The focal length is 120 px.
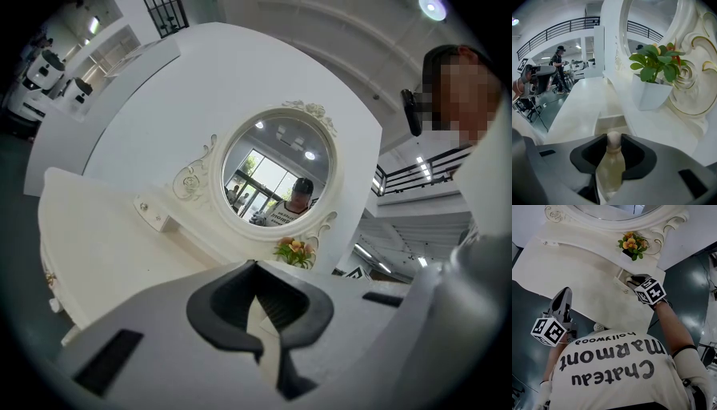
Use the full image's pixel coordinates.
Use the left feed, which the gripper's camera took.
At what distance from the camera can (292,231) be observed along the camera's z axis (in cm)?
42.6

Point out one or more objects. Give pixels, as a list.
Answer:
- round mirror (276, 175)
- desk (104, 241)

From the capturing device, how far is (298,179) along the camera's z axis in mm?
504

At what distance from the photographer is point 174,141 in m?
0.465

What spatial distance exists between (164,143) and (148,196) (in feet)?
1.016

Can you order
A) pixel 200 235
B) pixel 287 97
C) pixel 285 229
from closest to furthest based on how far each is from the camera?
pixel 200 235, pixel 285 229, pixel 287 97

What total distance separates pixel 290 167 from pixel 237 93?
1.602 ft

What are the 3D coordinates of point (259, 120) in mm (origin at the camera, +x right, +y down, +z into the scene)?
(18, -401, 512)

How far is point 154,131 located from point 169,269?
2.286ft

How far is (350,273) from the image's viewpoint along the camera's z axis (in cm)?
23.5

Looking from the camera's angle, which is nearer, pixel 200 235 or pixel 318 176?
pixel 200 235

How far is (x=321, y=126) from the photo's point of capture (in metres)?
0.487

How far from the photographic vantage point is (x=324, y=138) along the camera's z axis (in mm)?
503

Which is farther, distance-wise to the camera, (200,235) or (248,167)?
(248,167)

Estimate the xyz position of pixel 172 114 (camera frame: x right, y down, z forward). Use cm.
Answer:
(-45.9, -49.4, 49.1)

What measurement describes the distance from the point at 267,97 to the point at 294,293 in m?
0.743

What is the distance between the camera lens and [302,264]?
1.127 ft

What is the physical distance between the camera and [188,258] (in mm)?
327
